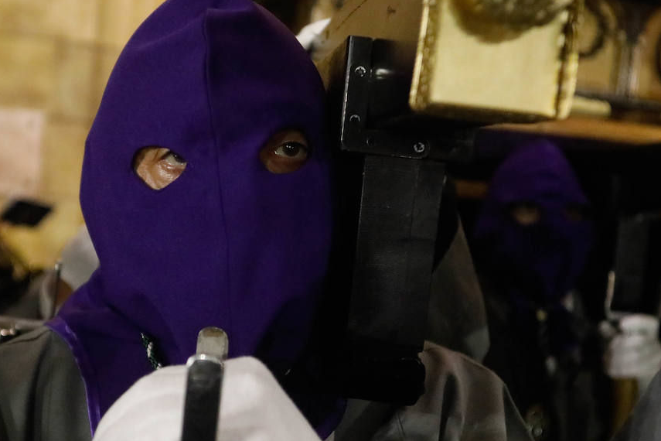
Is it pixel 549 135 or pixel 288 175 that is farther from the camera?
pixel 549 135

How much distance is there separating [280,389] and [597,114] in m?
2.90

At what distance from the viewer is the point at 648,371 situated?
3249 mm

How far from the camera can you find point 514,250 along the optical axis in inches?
128

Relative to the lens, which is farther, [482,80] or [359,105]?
[359,105]

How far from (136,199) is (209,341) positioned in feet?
1.38

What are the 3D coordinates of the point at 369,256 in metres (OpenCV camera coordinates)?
(0.05, 0.05, 1.20)

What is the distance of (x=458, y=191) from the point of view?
4217 millimetres

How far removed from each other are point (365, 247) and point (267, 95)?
0.78 feet

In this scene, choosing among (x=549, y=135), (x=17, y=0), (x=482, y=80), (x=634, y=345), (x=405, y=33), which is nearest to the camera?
(x=482, y=80)

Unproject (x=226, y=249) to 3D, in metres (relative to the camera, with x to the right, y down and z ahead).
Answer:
(-0.13, 0.04, 1.16)

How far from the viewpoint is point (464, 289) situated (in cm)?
217

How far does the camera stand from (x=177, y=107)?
3.93ft

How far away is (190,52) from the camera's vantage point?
1227 mm

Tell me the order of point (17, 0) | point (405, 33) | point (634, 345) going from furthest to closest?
point (17, 0) → point (634, 345) → point (405, 33)

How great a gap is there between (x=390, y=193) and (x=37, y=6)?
23.6 feet

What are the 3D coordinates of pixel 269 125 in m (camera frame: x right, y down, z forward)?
(-0.08, -0.12, 1.21)

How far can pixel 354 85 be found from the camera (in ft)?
3.77

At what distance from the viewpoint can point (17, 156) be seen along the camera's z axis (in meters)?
7.58

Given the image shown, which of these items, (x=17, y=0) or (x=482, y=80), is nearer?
(x=482, y=80)

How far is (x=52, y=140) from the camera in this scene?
7734 millimetres

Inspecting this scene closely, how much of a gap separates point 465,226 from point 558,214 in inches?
39.8

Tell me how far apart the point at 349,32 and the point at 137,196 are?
0.50 meters
